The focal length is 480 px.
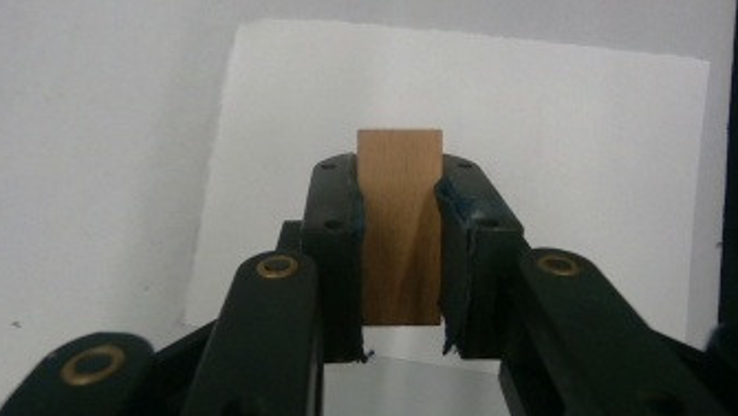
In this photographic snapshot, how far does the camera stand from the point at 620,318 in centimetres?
6.1

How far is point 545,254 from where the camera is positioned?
7.5 centimetres

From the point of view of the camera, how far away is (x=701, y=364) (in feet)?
0.199

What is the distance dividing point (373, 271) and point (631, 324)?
4.6cm

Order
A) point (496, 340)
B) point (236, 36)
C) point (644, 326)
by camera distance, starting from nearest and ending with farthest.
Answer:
point (644, 326)
point (496, 340)
point (236, 36)

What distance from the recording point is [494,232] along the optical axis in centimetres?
7.6

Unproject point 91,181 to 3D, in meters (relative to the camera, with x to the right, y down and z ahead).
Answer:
(-0.092, -0.009, 0.158)

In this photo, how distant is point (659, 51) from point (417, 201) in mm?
112

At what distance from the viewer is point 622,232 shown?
143 mm

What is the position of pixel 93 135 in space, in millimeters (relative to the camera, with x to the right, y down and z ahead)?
(-92, -24, 160)

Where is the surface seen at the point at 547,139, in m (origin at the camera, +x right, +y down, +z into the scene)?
(0.055, -0.021, 0.150)

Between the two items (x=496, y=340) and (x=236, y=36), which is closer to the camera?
(x=496, y=340)

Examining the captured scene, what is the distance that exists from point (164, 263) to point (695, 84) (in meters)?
0.176

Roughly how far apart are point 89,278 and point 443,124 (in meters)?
0.124

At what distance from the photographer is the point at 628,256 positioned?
0.141 metres

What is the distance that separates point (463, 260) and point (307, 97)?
0.316ft

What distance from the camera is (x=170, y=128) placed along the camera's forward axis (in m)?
0.159

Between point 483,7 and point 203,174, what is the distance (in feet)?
0.349

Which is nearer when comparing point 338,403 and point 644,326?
point 644,326

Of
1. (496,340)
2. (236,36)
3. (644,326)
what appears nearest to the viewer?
(644,326)

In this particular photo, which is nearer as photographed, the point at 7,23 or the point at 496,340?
the point at 496,340

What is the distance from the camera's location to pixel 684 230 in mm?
141

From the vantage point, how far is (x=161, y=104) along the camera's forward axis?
0.161 metres
